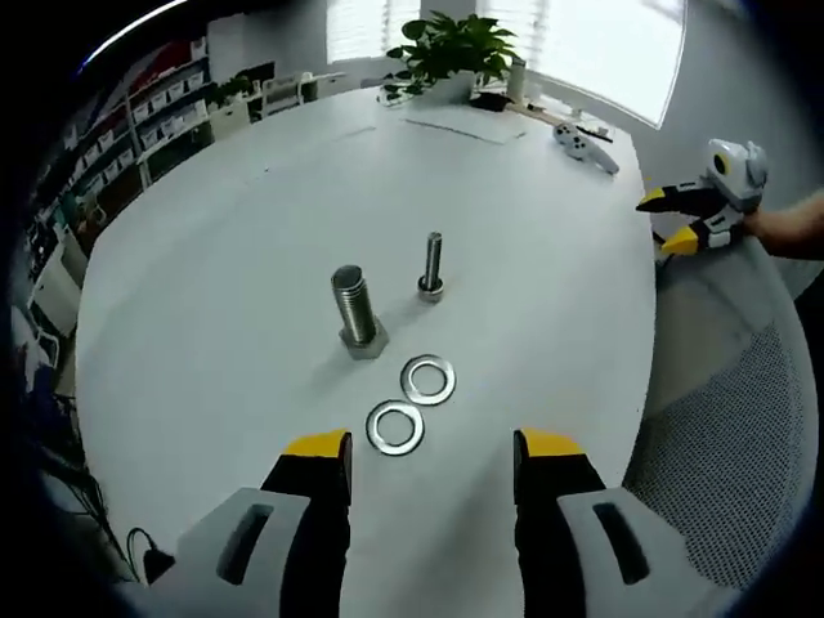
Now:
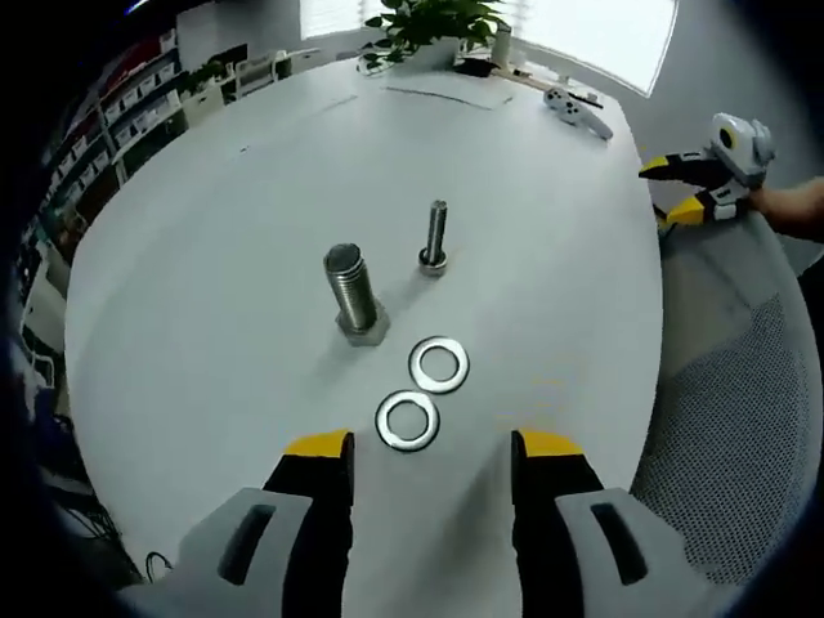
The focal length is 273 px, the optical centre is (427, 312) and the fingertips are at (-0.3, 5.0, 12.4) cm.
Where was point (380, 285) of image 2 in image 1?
[380, 305]
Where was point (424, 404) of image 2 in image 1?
[411, 414]
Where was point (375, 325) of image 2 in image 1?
[374, 339]
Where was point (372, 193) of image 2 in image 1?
[381, 221]
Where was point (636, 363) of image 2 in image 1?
[623, 389]
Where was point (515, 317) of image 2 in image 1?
[505, 341]
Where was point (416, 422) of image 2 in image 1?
[403, 430]
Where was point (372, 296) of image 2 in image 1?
[371, 313]
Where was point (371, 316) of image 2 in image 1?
[371, 331]
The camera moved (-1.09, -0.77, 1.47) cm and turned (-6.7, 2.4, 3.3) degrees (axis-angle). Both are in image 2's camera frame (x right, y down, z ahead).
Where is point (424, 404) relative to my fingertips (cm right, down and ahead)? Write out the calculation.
Match in image 1: (411, 414)
Lens distortion: too large to triangulate
Depth ~ 14.9 cm
Right of the camera ~ -0.2 cm
Down from the camera ~ 5.2 cm
Offset = (right, down, depth) - fingertips = (-0.2, 5.2, 14.9) - (-0.3, 5.0, 12.4) = (0.1, 0.2, 2.5) cm
Between the fingers? no
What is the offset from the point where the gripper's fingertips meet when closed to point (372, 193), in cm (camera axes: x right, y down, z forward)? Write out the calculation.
Match in image 1: (381, 221)
Lens distortion: too large to triangulate
Depth ~ 23.7 cm
Right of the camera ~ -5.2 cm
Down from the camera ~ -11.2 cm
Offset = (right, down, depth) - fingertips = (-5.2, -11.2, 23.7) - (-0.3, 5.0, 12.4) = (-4.9, -16.2, 11.3) cm
Between the fingers? no
